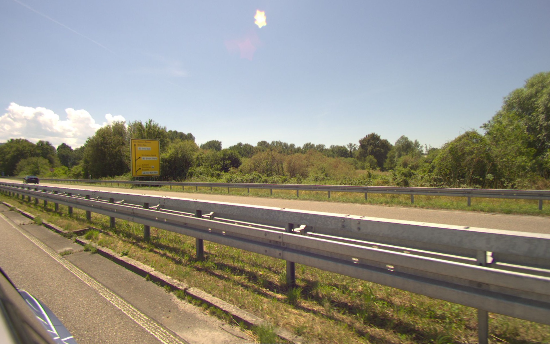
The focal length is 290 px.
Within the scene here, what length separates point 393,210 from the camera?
10865 millimetres

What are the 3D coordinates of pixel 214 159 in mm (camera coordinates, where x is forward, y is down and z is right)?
(40010, -1619, -7860)

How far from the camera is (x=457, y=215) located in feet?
30.7

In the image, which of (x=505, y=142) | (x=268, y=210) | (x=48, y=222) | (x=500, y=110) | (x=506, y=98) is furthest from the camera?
(x=500, y=110)

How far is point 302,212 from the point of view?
11026 mm

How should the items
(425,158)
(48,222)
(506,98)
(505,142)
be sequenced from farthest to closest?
1. (425,158)
2. (506,98)
3. (505,142)
4. (48,222)

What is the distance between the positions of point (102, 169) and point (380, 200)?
1763 inches

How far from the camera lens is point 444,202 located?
39.4 ft

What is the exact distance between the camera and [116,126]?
50758 millimetres

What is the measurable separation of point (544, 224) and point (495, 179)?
690cm

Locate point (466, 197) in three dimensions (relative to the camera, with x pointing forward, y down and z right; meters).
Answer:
(10.72, 0.95, 7.33)

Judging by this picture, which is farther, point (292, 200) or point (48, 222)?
point (292, 200)

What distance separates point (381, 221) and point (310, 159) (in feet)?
116

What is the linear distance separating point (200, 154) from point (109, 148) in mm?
15832

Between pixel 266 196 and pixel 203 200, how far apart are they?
149 inches

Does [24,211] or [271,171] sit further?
[271,171]

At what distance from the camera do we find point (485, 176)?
13681mm

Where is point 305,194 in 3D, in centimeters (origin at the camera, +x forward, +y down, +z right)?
(1756, 142, 213)

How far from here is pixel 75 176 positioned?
172ft

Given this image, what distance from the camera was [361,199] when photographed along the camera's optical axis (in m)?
14.0

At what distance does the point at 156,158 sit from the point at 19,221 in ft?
78.9

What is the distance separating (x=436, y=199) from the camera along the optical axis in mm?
12909

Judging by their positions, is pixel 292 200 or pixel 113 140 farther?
pixel 113 140
